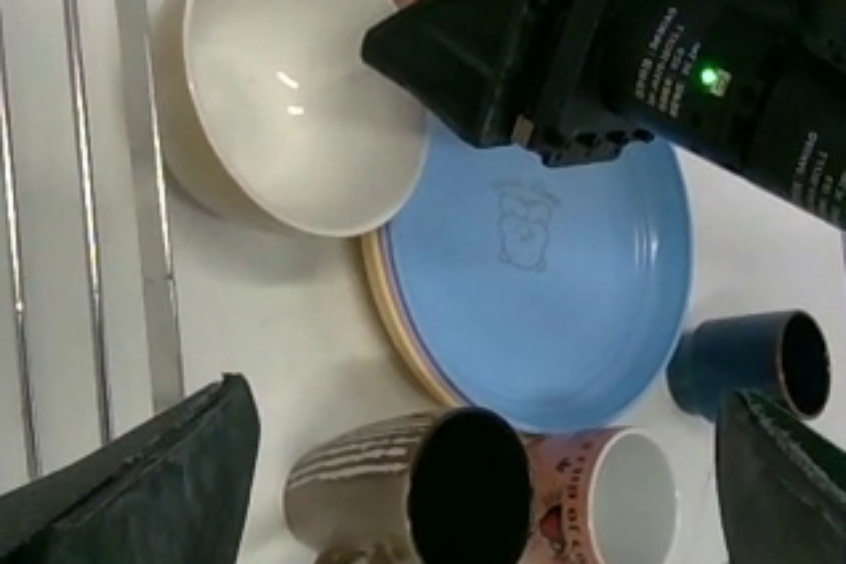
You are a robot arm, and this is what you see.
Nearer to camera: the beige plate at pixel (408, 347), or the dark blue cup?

beige plate

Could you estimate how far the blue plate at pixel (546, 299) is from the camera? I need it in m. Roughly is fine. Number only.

0.52

